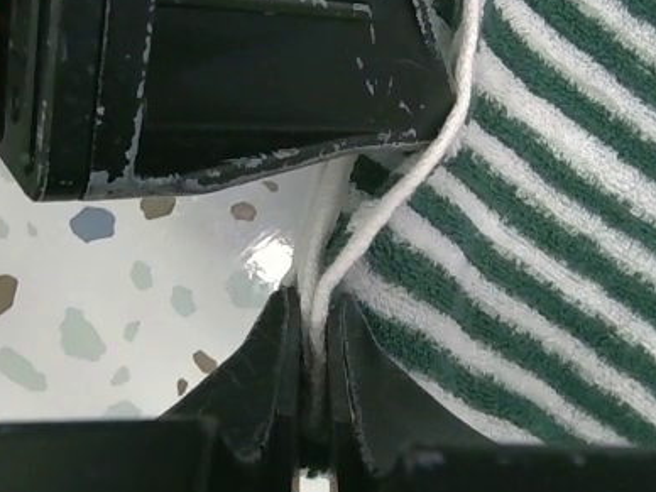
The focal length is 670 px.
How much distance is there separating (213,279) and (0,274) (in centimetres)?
7.6

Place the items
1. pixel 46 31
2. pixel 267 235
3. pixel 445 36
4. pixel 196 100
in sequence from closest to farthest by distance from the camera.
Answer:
pixel 46 31 < pixel 196 100 < pixel 445 36 < pixel 267 235

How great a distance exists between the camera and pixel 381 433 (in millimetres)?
74

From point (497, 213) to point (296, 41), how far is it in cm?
10.3

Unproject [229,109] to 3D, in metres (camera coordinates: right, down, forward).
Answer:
(-0.014, -0.020, 0.094)

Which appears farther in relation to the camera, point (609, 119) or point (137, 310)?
point (137, 310)

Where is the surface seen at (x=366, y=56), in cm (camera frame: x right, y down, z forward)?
(0.6, -3.1, 10.8)

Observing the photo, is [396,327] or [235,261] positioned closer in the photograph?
[396,327]

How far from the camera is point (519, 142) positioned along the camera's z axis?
180 millimetres

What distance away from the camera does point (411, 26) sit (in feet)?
0.370

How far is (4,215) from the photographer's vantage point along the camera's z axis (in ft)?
0.737

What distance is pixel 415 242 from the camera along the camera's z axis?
7.20 inches

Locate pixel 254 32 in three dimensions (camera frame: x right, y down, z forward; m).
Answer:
(-0.010, -0.030, 0.092)

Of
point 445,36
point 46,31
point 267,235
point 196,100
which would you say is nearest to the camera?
point 46,31

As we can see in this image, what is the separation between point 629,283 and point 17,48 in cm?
16.7

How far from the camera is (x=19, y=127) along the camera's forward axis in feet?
0.238

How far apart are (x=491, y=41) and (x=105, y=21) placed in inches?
5.28

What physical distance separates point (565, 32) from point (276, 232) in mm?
104

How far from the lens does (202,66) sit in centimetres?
8.8

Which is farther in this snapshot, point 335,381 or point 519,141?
point 519,141

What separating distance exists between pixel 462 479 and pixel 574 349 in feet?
0.559

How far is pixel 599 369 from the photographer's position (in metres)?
0.190

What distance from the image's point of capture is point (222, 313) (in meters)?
0.223
